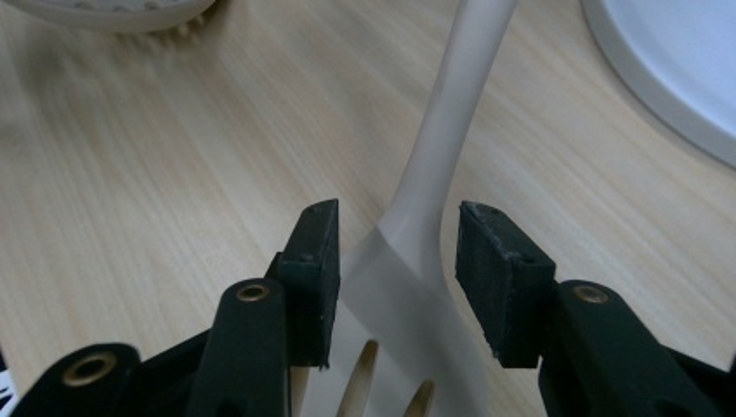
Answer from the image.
the point at (596,242) range from camera: 136 millimeters.
farther item, the point at (571,212) vs the point at (485,350): The point at (571,212).
nearer the camera, the point at (665,391) or the point at (613,164): The point at (665,391).
range the point at (571,212) to the point at (596,242): 13 millimeters.
